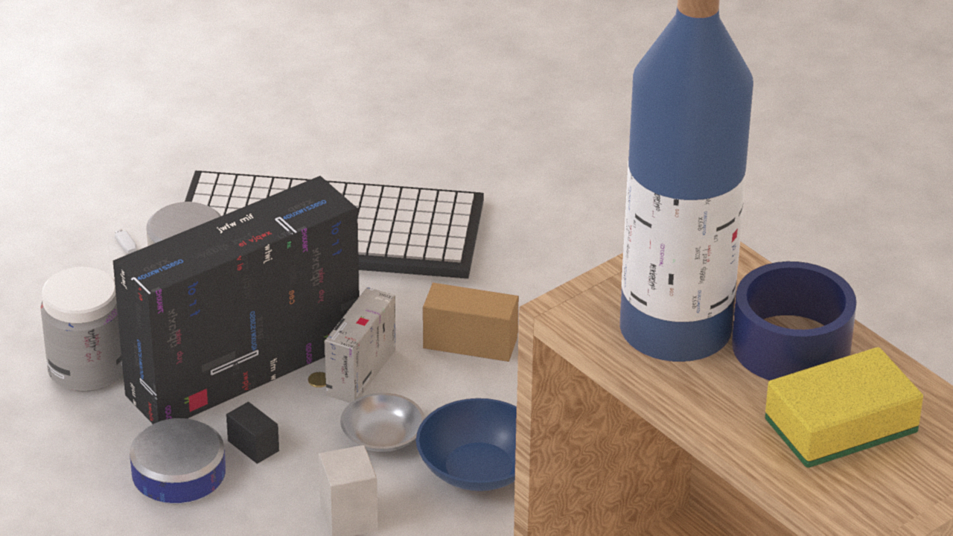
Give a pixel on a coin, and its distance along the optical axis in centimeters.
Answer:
(317,380), 259.8 centimeters

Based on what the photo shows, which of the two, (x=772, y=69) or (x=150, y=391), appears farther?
(x=772, y=69)

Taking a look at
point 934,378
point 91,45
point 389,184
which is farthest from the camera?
point 91,45

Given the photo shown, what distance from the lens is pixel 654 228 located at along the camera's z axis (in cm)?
204.5

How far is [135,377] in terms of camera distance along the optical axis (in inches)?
100.07

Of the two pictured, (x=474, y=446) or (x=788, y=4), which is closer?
(x=474, y=446)

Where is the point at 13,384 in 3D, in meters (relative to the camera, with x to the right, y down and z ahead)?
(-0.437, 0.110, 2.593)

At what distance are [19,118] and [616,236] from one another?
2.166ft

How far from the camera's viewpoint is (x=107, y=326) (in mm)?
2544

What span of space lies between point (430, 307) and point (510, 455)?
17.9 centimetres

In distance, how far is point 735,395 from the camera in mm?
2084

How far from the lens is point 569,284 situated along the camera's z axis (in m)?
2.188

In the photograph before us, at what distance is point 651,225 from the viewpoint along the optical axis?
6.707 ft

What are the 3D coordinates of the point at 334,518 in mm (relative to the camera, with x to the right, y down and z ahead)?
(-125, 220, 2415)

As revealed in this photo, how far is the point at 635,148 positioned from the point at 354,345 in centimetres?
58.4

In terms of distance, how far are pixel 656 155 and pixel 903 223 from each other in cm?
85.5

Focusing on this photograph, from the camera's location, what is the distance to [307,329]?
259.2cm

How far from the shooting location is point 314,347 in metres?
2.610

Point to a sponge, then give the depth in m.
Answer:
(843, 406), 2.018 m
